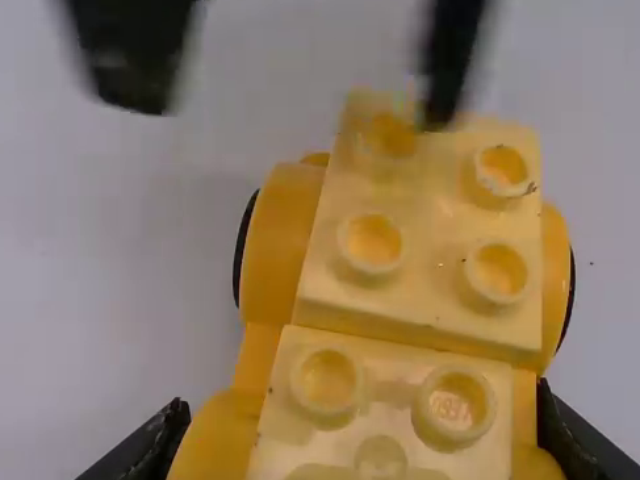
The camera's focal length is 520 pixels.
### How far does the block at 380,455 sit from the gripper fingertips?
About 34 millimetres.

